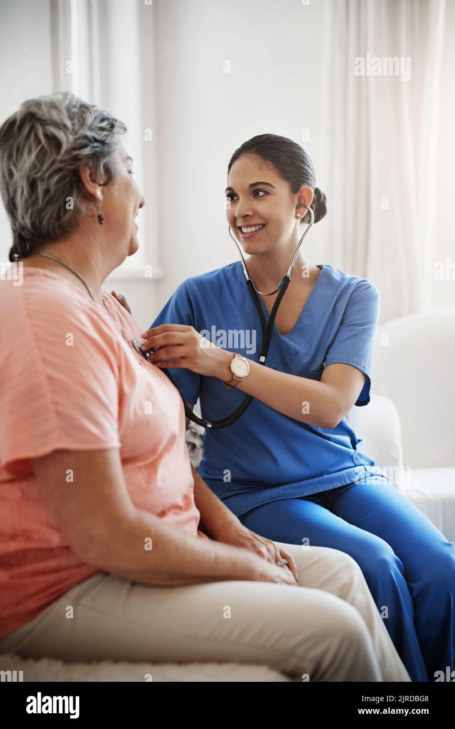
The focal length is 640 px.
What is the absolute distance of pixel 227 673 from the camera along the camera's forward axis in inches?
34.2

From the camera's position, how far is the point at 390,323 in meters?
2.40

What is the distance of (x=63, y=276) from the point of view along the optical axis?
95cm

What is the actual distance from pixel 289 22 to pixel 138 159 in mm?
829

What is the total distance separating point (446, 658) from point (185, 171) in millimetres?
2202

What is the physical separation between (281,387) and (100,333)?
456 millimetres

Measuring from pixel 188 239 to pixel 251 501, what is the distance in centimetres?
173

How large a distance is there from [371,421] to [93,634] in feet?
4.00

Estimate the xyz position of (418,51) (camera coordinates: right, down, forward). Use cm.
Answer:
(75, -123, 251)

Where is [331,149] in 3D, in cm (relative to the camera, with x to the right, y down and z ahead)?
(42, -87, 258)

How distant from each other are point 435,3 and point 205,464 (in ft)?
6.73

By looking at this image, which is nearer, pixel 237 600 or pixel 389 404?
pixel 237 600

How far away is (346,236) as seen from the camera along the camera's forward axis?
2.59 metres

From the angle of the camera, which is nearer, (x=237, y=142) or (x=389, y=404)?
(x=389, y=404)

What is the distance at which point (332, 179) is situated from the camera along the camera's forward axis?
258 centimetres

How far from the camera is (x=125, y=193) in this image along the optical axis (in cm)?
102

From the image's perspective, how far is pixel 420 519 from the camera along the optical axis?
4.27ft

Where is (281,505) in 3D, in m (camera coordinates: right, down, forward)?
(0.11, 0.29, 1.30)

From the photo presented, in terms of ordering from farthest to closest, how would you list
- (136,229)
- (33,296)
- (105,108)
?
(105,108)
(136,229)
(33,296)

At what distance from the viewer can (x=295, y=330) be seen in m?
1.42

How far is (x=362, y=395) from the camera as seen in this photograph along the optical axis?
57.4 inches

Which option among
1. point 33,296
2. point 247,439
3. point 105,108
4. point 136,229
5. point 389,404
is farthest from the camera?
point 105,108
